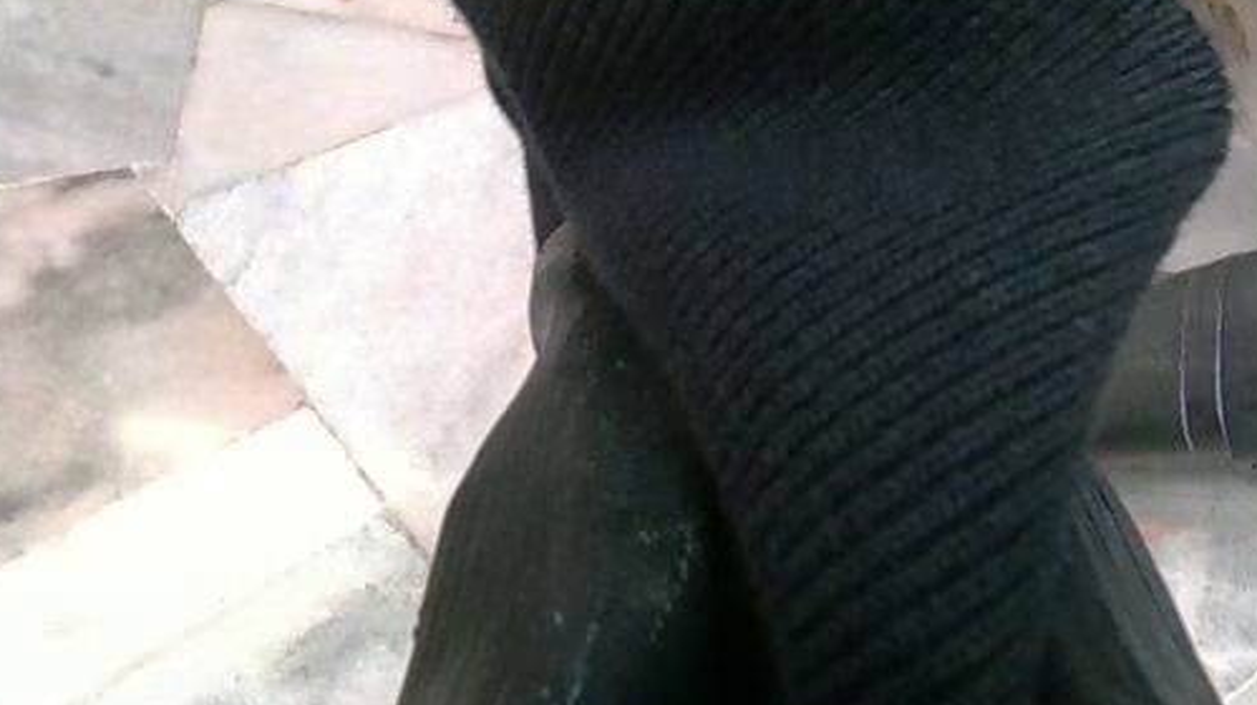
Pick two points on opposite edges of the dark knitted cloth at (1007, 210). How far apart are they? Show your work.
Physical size: about 3.8 cm
Edge pixels: (654, 359), (1228, 118)
Apparent size = sqrt((1228 - 654)^2 + (359 - 118)^2) = 623 px
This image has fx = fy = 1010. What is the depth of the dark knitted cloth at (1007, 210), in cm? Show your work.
Depth = focal length * physical size / apparent size = 1010 * 3.8 / 623 = 6.2 cm
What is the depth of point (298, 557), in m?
0.753
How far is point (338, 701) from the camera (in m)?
0.718
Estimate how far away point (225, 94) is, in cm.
92.8
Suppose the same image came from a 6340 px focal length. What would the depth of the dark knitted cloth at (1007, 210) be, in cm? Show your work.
Depth = focal length * physical size / apparent size = 6340 * 3.8 / 623 = 38.7 cm
